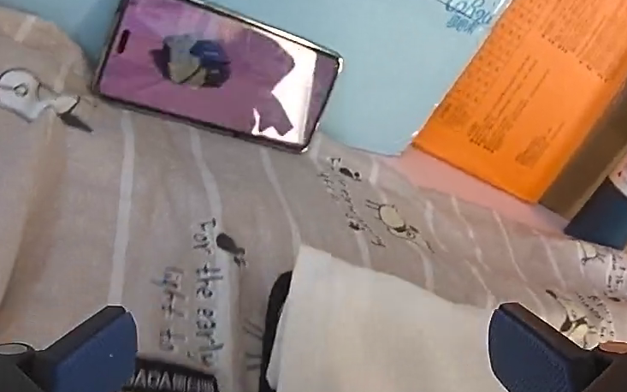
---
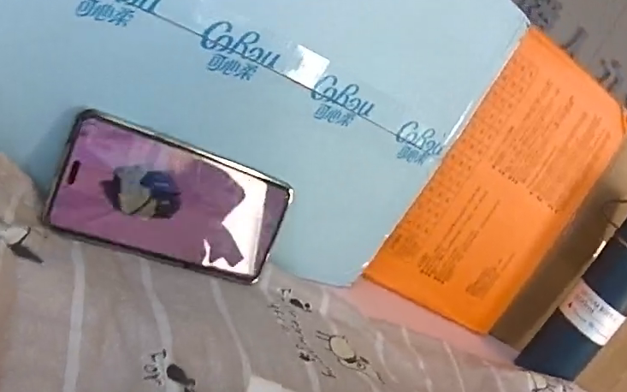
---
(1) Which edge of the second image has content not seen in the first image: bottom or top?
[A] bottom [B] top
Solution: B
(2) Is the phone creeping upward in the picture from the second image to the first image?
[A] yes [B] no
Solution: A
